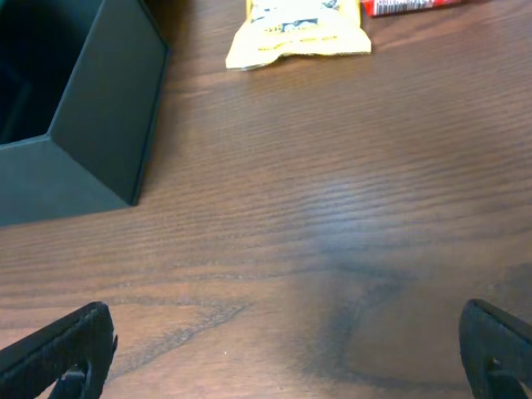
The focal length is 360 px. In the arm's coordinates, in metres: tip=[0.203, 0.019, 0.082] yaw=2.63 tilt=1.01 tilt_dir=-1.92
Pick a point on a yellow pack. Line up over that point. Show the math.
Yellow pack: at (292, 27)
Going straight down, the gripper lands at: (330, 372)
Error right in the picture ≈ -0.009 m
Error up in the picture ≈ 0.237 m
Picture right, in the arm's axes = (cos(yaw), sin(yaw)) = (cos(2.63), sin(2.63)) = (-0.872, 0.490)
Picture up, in the arm's axes = (-sin(yaw), cos(yaw)) = (-0.490, -0.872)
Move = error right × picture right + error up × picture up = -0.009 × (-0.872, 0.490) + 0.237 × (-0.490, -0.872) = (-0.108, -0.211) m
New position = tip + move = (0.203, 0.019) + (-0.108, -0.211) = (0.095, -0.192) m
Length of the move = √((-0.108)² + (-0.211)²) = 0.237 m
Already lined up (within 0.02 m)? 0.237 ≥ 0.02, so no
